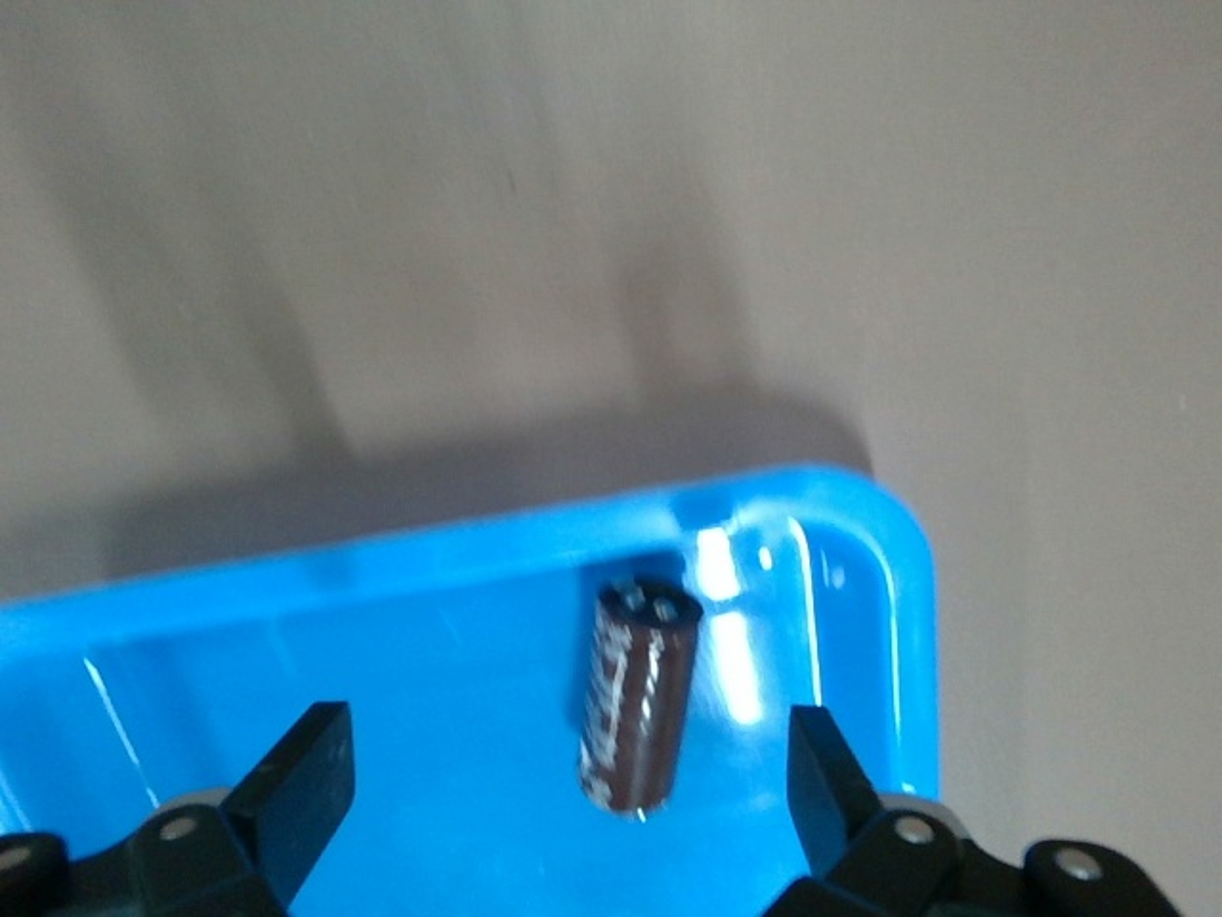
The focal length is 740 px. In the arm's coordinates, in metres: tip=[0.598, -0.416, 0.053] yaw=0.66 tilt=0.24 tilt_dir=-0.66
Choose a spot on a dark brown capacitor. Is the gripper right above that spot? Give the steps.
Dark brown capacitor: at (646, 619)
Going straight down, the gripper lands at: (569, 615)
Gap right in the image ~ 0.021 m
Gap up in the image ~ 0.012 m
Image right, in the arm's axes = (cos(yaw), sin(yaw)) = (cos(0.66), sin(0.66)) = (0.790, 0.613)
Image up, in the arm's axes = (-sin(yaw), cos(yaw)) = (-0.613, 0.790)
Move = gap right * image right + gap up * image up = 0.021 * (0.790, 0.613) + 0.012 * (-0.613, 0.790) = (0.009, 0.022) m
New position = tip + move = (0.598, -0.416) + (0.009, 0.022) = (0.607, -0.394) m
Length of the move = sqrt(0.009**2 + 0.022**2) = 0.024 m
Lined up (within 0.02 m)? 0.024 >= 0.02, so no
